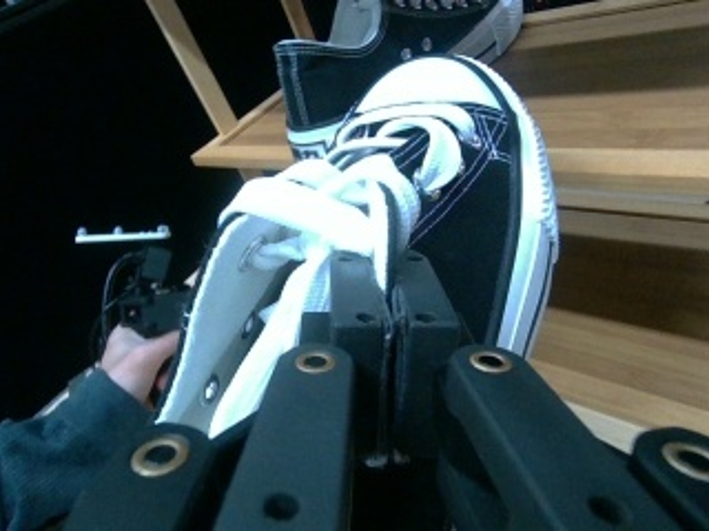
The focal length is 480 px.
What's the straight distance from the surface at column 227, row 113 over to the surface at column 563, row 180 in centimetres? Write numbers in words.
Thirty-two centimetres.

Estimate how far from the lens the surface at column 18, row 282 is. In centimetres, please. Write numbers in words.
Seventy-two centimetres.

Which one is more distant from the lens: the surface at column 227, row 113 or the surface at column 583, row 410?
The surface at column 227, row 113.

I'd like to know which is nearer the camera: the surface at column 563, row 180 or the surface at column 366, row 344.
The surface at column 366, row 344.

